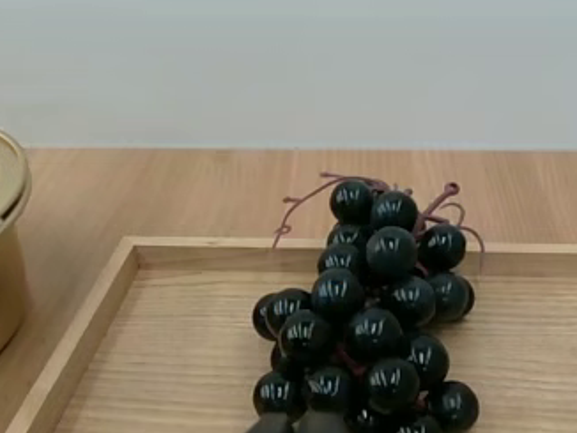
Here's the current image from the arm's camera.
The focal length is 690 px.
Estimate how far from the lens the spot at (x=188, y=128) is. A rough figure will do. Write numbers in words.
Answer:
forty-nine centimetres
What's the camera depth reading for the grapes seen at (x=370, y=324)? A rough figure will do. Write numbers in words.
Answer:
twenty-five centimetres
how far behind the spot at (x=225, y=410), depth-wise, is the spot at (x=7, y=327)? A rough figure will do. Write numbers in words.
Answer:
five centimetres
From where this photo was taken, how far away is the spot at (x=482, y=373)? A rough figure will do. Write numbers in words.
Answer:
twenty-eight centimetres
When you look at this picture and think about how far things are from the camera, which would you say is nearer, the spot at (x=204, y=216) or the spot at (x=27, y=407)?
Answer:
the spot at (x=27, y=407)
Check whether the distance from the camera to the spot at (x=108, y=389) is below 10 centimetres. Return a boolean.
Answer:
false
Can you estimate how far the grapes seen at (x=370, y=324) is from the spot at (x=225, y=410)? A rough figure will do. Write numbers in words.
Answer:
seven centimetres
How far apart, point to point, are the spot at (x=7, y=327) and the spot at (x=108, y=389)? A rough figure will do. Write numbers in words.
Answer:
seven centimetres
